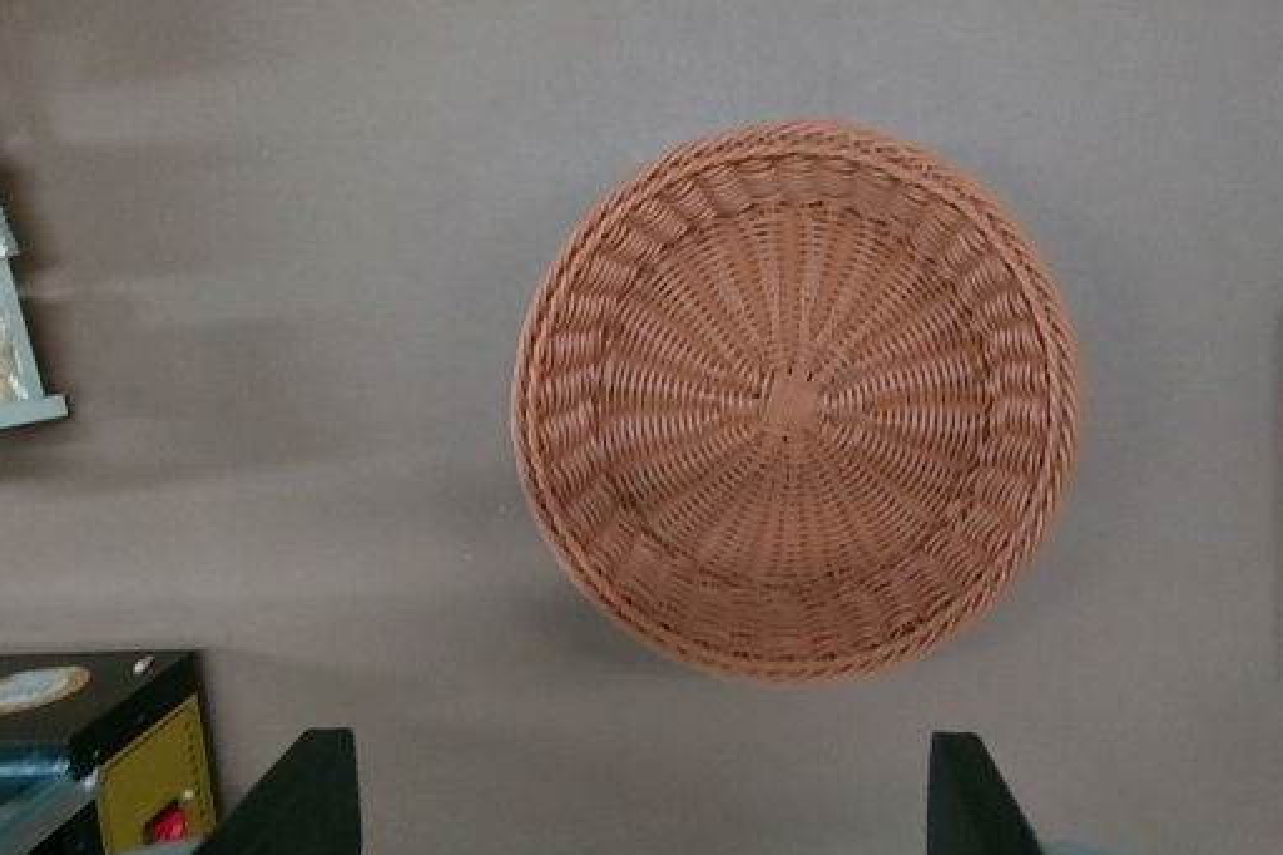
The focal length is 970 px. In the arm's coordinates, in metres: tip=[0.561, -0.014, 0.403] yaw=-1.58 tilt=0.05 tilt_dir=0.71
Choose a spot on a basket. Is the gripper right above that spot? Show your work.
Basket: at (798, 389)
Spot straight below the gripper: (719, 436)
Error right in the picture ≈ 0.045 m
Error up in the picture ≈ 0.025 m
Picture right, in the arm's axes = (cos(yaw), sin(yaw)) = (cos(-1.58), sin(-1.58)) = (-0.009, -1.000)
Picture up, in the arm's axes = (-sin(yaw), cos(yaw)) = (1.000, -0.009)
Move = error right × picture right + error up × picture up = 0.045 × (-0.009, -1.000) + 0.025 × (1.000, -0.009) = (0.025, -0.045) m
New position = tip + move = (0.561, -0.014) + (0.025, -0.045) = (0.586, -0.059) m
Length of the move = √(0.025² + (-0.045)²) = 0.051 m
Lined up (within 0.02 m)? 0.051 ≥ 0.02, so no
